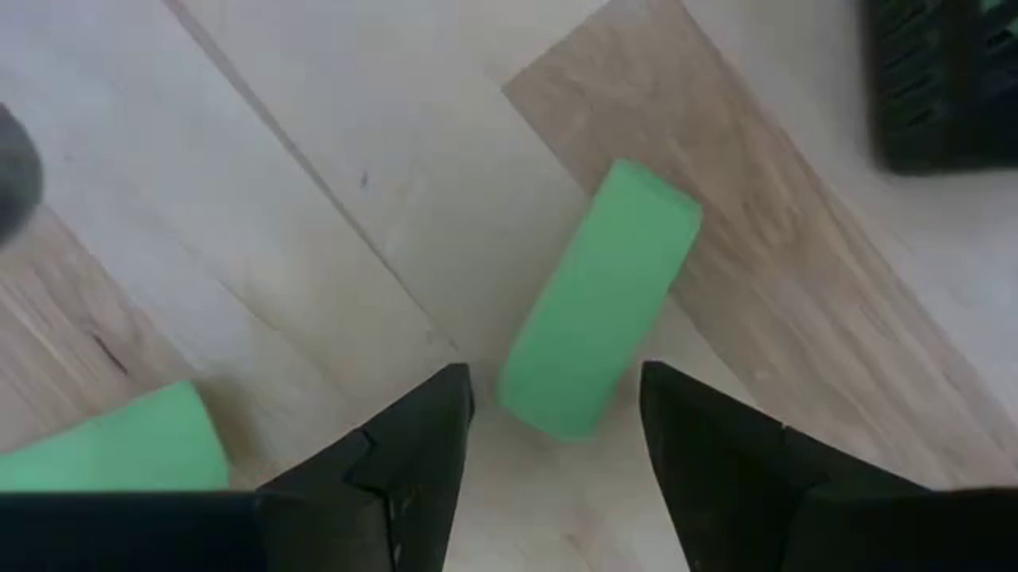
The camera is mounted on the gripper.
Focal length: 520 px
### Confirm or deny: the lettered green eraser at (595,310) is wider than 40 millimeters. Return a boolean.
False

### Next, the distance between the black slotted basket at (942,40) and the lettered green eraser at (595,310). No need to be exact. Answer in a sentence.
Taking depth into account, the black slotted basket at (942,40) and the lettered green eraser at (595,310) are 81 millimeters apart.

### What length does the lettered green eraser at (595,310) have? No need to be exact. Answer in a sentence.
In the real world, the longest dimension of the lettered green eraser at (595,310) is about 54 millimeters.

